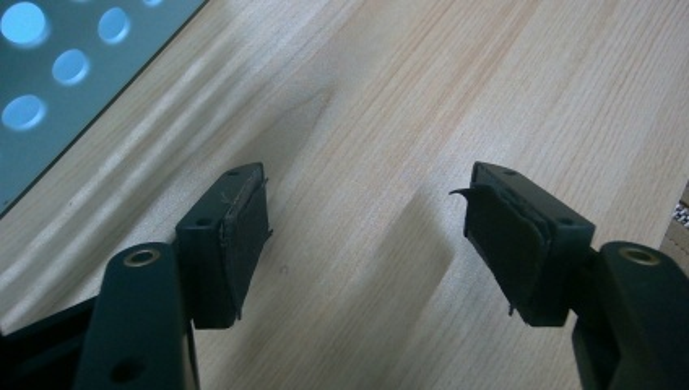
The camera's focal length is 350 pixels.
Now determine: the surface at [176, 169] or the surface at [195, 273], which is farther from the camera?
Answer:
surface at [176, 169]
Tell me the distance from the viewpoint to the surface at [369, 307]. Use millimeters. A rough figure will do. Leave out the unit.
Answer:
106
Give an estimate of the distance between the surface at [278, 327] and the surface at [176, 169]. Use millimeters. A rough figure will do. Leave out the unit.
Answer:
56
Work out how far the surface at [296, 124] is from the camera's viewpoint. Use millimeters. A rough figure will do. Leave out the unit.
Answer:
115
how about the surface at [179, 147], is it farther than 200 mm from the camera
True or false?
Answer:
False
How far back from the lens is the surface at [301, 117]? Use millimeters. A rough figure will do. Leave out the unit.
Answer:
116
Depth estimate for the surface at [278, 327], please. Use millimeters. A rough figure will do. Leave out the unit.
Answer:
101
